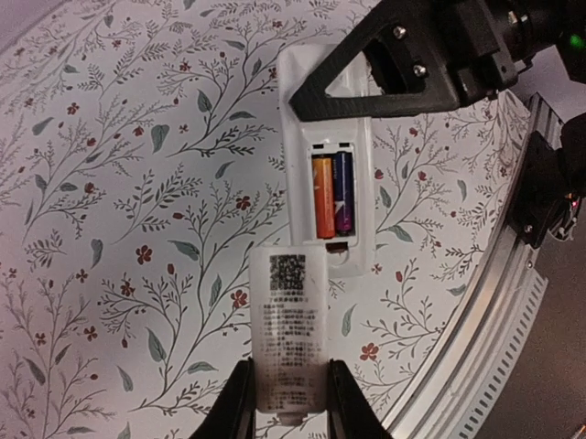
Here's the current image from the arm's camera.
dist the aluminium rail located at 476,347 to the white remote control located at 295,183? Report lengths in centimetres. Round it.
about 29 centimetres
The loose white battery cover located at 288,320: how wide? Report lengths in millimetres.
about 23 millimetres
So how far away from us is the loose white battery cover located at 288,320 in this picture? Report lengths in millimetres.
about 89 millimetres
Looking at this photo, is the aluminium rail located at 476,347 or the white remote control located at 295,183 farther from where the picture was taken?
the aluminium rail
